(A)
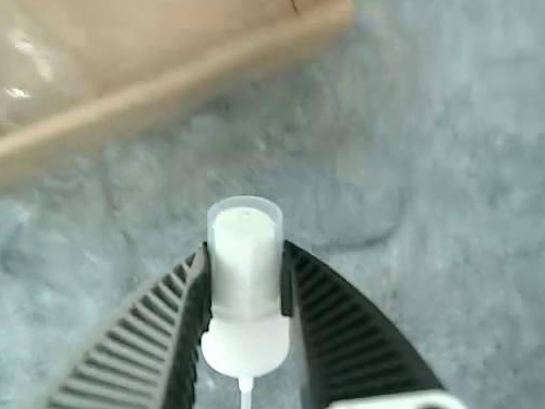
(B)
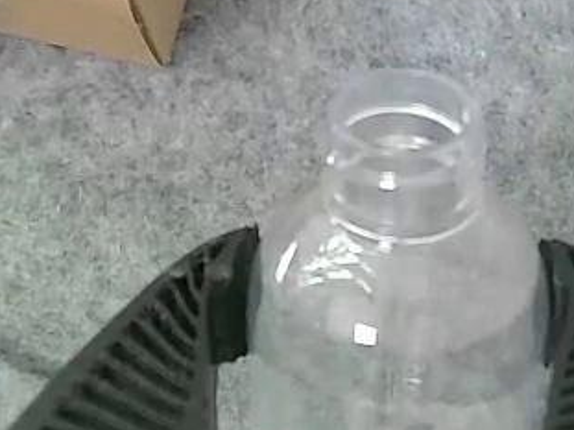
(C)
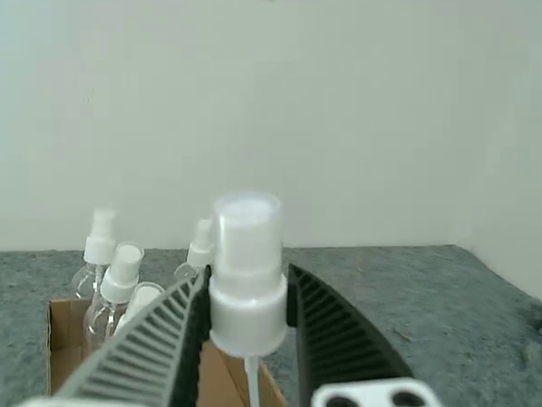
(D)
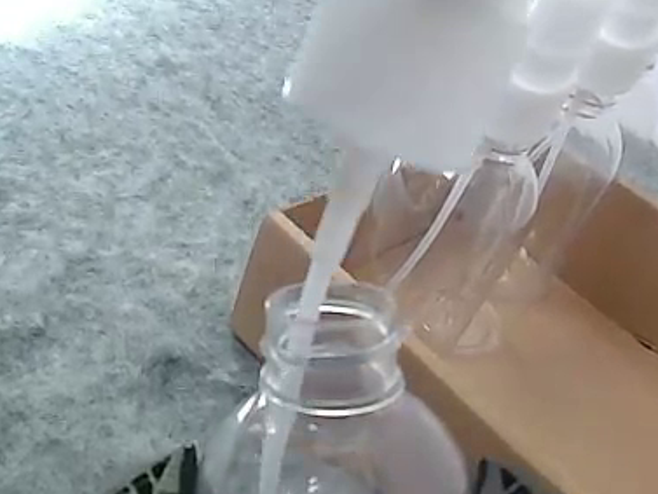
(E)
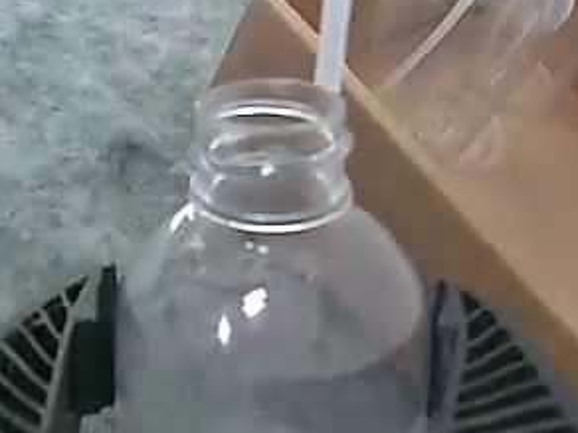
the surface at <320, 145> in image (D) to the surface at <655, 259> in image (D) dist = 155 mm
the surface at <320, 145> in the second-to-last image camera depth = 380 mm
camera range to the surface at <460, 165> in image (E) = 301 mm
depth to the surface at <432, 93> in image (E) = 220 mm
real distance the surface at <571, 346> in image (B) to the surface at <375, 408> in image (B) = 39 mm
